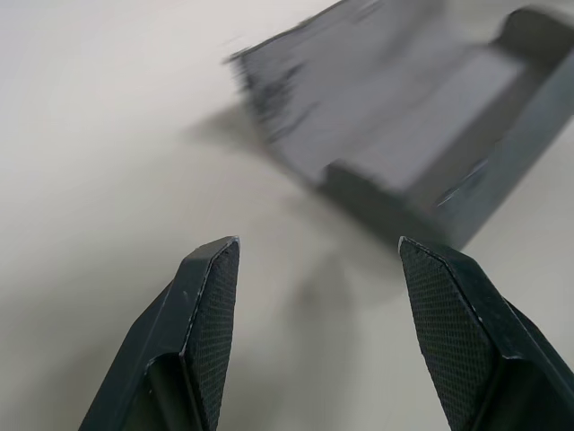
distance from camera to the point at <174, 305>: 7 centimetres
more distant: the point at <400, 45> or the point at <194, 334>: the point at <400, 45>
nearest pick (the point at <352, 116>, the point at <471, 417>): the point at <471, 417>
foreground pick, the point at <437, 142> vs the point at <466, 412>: the point at <466, 412>
